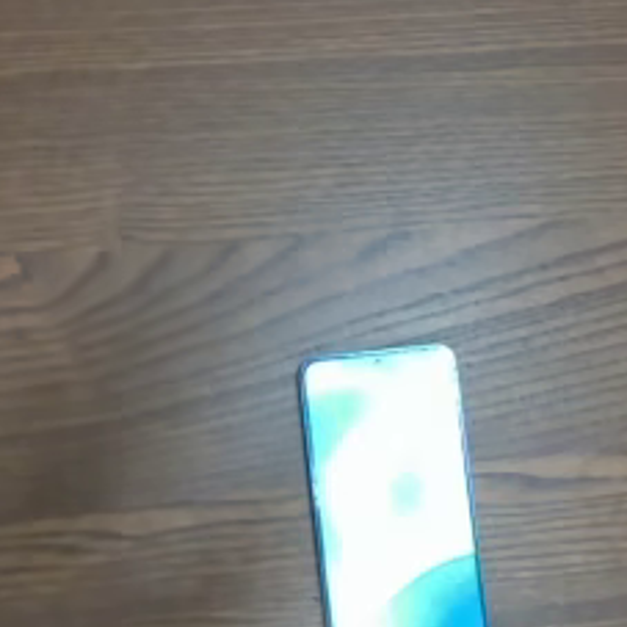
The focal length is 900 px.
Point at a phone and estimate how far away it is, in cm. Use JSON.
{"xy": [390, 479], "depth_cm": 42.7}
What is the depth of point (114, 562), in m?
0.411
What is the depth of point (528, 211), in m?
0.463
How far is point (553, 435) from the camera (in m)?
0.451
